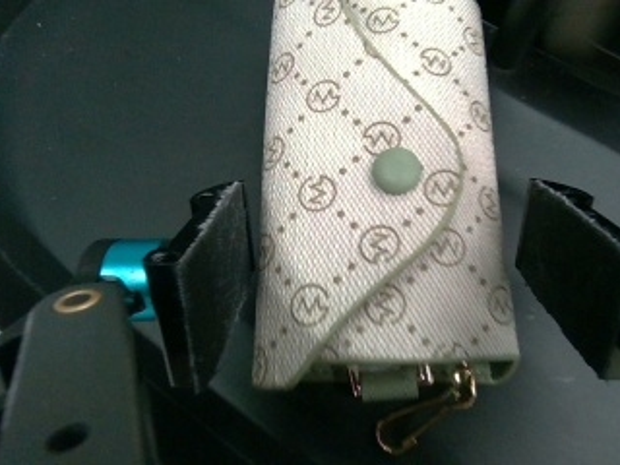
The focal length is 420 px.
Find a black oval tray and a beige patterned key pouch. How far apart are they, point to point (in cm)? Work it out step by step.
Black oval tray: at (78, 117), depth ≈ 13.3 cm
Beige patterned key pouch: at (378, 185), depth ≈ 9.1 cm
Difference in the image plane ≈ 9.6 cm
Depth difference = 13.3 - 9.1 = 4.2 cm
Straight-line distance = sqrt(difference in the image plane^2 + depth difference^2) = sqrt(9.6^2 + 4.2^2) = 10.5 cm
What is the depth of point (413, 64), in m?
0.102
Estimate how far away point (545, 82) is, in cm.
13.6
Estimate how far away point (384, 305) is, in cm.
8.7
